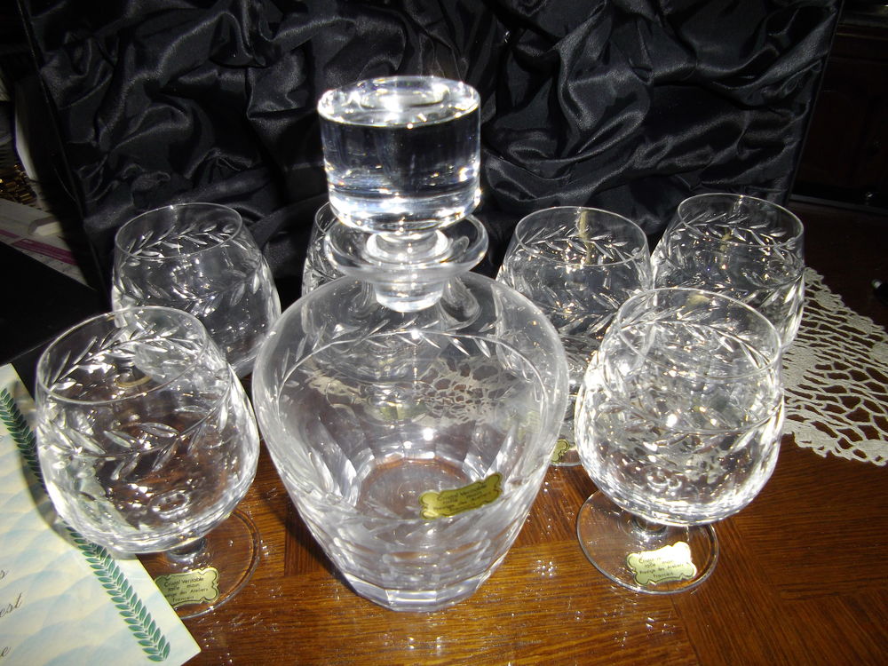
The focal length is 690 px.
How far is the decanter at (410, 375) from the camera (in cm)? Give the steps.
Edge pixels: (319, 99), (481, 585)
Physical span ≈ 20.5 cm
Span in the image = √((481 - 319)² + (585 - 99)²) = 512 px
Depth = focal length · physical span / span in the image = 690 · 20.5 / 512 = 27.6 cm
